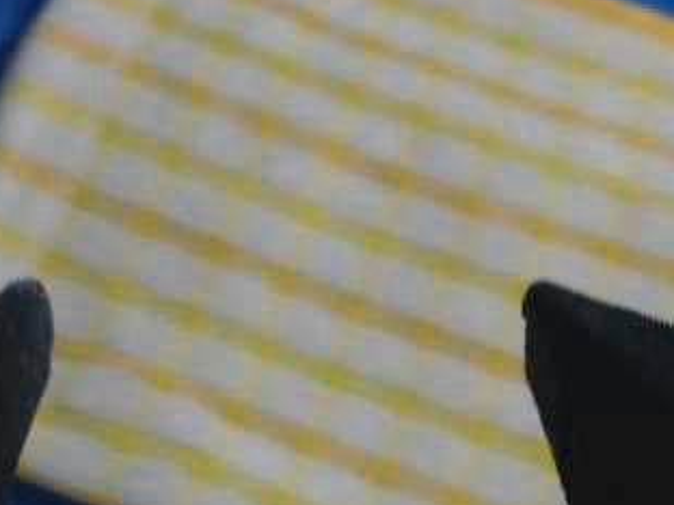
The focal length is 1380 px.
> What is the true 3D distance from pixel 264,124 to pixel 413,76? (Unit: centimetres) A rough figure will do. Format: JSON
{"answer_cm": 3}
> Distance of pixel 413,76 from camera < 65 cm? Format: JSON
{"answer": true}
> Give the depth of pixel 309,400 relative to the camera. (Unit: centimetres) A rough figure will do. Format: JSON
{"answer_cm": 25}
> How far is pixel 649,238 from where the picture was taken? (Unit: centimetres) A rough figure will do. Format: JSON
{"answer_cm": 27}
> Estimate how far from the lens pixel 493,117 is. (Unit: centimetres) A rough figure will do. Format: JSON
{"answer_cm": 28}
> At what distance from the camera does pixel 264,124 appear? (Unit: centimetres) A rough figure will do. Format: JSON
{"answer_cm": 27}
